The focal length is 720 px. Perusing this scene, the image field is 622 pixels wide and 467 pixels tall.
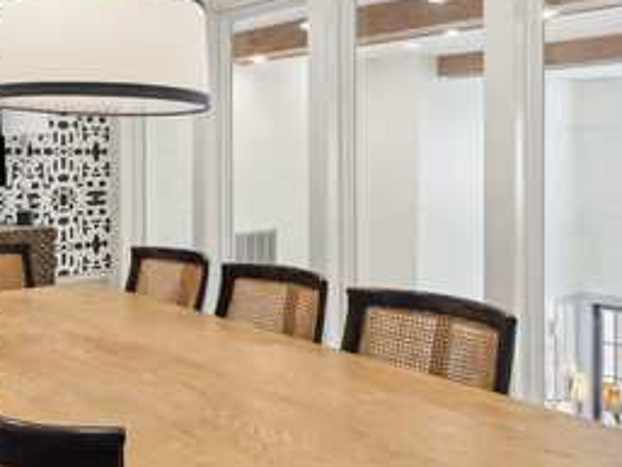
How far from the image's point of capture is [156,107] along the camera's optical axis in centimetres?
212

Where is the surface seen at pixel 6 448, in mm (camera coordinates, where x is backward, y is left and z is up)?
(-1012, 444, -311)

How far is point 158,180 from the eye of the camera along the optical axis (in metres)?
5.23

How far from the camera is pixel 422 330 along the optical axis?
2.26 meters

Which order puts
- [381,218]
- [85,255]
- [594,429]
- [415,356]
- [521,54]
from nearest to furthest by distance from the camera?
1. [594,429]
2. [415,356]
3. [521,54]
4. [381,218]
5. [85,255]

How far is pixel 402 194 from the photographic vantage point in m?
4.04

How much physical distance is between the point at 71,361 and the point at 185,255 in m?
1.15

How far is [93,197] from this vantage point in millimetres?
5291

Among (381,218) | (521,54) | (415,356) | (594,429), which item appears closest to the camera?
(594,429)

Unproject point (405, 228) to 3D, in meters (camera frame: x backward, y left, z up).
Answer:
(-4.05, -0.48, 0.04)

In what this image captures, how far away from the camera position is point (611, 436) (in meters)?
1.71

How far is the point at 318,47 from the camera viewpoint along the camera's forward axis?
402cm

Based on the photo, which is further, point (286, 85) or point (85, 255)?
point (85, 255)

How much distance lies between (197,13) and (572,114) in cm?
207

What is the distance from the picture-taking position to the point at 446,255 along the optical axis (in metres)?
3.87

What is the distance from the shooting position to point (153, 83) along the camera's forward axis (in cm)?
179

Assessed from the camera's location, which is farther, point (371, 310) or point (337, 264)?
point (337, 264)

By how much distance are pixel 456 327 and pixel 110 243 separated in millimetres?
3755

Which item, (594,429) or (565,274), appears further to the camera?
(565,274)

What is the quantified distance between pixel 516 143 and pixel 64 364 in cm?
221

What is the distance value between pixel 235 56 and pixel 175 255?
1986 millimetres

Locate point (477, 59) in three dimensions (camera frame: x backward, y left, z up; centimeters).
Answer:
(-360, -79, 86)

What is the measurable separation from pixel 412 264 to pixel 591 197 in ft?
3.24
